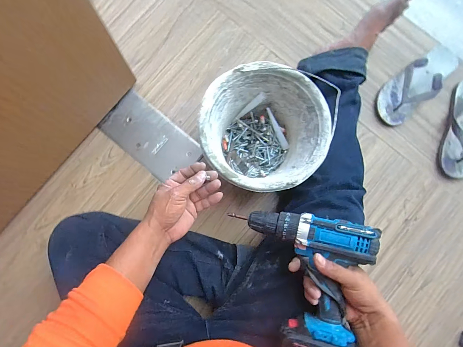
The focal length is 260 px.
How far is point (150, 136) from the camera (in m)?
0.636
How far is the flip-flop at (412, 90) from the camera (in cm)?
64.6
